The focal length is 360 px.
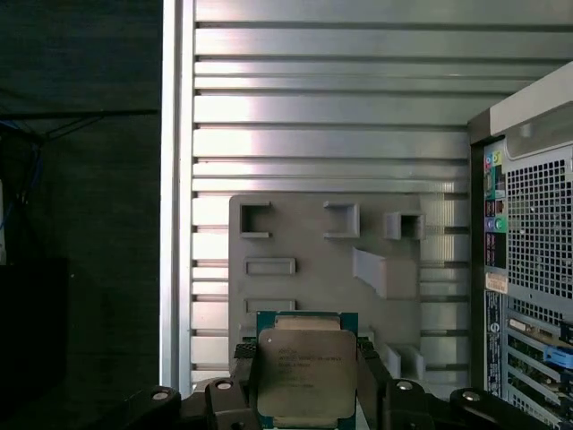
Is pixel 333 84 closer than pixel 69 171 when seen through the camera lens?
Yes

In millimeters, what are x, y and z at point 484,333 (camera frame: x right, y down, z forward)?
(223, 128, 392)

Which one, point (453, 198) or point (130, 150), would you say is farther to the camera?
point (130, 150)

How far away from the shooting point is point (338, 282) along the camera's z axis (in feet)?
1.321

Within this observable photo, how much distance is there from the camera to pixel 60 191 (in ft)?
4.061

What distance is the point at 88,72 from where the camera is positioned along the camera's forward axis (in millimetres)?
1254

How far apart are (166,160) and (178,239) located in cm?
9.2

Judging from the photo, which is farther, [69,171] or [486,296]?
[69,171]

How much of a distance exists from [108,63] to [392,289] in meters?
1.360

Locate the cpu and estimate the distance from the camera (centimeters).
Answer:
(306,371), 15.1 centimeters

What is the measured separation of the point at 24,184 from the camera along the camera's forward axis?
1.186m

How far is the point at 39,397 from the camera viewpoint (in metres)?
1.195

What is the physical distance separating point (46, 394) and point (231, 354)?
120.8 cm

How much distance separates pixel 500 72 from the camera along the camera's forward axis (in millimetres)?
413

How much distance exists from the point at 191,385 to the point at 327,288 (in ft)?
0.630

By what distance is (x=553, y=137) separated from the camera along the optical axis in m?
0.290

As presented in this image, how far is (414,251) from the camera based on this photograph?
1.328 feet

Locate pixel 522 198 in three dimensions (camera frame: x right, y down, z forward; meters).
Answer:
(0.225, -0.019, 0.332)
